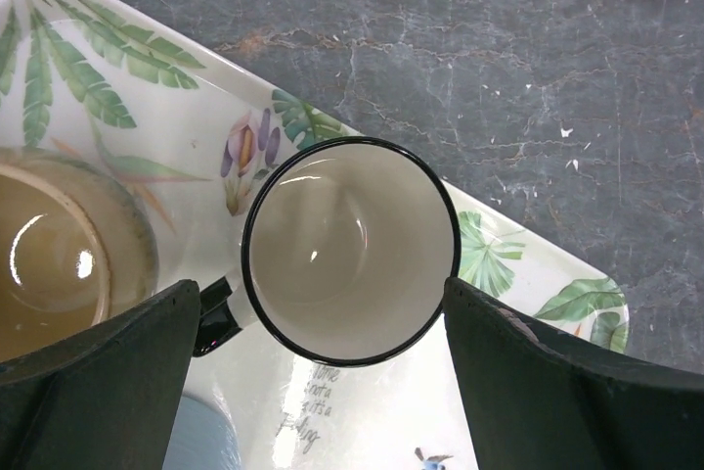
The remaining forward travel before the fingers are even with the tan cup at (31,247) is 5.1 centimeters.
In the photo, the tan cup at (31,247) is found to the left of the gripper.
